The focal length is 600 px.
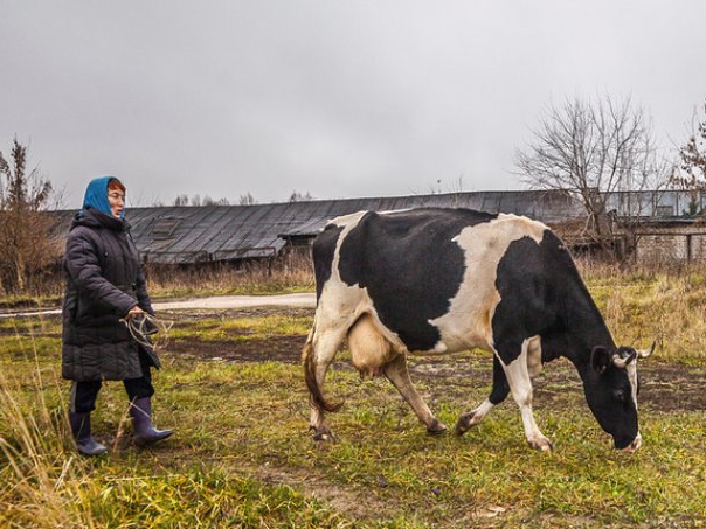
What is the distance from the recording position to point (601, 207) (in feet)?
81.4

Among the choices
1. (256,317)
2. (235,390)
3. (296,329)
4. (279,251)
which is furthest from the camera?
(279,251)

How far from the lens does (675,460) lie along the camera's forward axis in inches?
158

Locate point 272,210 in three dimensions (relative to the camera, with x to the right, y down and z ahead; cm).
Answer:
(-514, -347, 3928)

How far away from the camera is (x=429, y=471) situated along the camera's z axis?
13.1 ft

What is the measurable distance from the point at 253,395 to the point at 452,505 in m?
3.43

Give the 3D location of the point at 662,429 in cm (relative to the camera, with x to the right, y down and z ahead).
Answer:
(249, 133, 475)

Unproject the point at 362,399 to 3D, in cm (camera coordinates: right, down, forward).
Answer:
(10, 139, 618)

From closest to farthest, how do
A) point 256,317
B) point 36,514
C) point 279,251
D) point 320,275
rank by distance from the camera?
point 36,514, point 320,275, point 256,317, point 279,251

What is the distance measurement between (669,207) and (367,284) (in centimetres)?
2918

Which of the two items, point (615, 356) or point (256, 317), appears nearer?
point (615, 356)

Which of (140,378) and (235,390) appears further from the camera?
(235,390)

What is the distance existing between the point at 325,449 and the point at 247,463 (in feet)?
1.96

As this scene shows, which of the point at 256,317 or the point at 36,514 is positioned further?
the point at 256,317

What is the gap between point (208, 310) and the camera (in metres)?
17.3

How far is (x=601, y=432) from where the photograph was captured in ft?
15.8

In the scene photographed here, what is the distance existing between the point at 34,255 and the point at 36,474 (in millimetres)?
28097

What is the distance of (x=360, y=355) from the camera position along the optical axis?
503 centimetres

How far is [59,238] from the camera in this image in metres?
33.4

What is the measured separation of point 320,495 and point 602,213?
78.5 feet

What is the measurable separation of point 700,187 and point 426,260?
1558 centimetres

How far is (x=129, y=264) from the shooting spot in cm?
469

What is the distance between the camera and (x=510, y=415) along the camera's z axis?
5.46 meters
